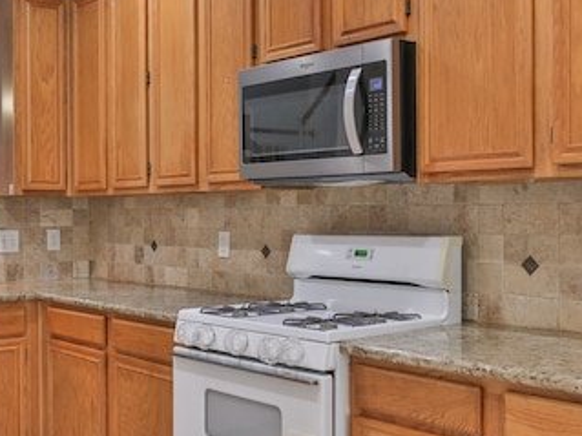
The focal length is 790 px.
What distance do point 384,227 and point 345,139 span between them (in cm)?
50

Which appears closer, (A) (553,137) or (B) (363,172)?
(A) (553,137)

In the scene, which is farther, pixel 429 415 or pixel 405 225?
pixel 405 225

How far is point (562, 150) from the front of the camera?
6.81ft

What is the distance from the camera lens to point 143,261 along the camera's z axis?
4.13 metres

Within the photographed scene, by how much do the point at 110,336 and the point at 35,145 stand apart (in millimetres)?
1241

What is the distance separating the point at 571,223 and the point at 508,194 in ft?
0.76

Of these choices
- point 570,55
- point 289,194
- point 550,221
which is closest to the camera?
point 570,55

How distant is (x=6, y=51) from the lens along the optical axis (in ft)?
13.2

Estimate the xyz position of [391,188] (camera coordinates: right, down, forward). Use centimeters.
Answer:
(36, -11, 291)

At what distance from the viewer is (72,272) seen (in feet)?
14.6

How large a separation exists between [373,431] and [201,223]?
5.91ft

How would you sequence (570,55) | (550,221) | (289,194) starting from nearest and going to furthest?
1. (570,55)
2. (550,221)
3. (289,194)

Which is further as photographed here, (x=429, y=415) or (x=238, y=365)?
(x=238, y=365)

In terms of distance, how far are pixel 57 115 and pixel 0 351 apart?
123 cm

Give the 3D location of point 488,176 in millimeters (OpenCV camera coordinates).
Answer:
(555, -118, 2266)

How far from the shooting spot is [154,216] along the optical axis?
4.07 m

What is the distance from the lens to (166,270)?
3.97m

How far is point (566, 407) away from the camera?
177cm

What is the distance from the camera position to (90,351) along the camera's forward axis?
3.40 metres

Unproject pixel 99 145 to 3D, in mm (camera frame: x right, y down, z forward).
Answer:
(-934, -355, 3849)

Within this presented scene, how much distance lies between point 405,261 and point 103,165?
5.88 ft

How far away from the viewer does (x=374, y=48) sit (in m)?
2.44
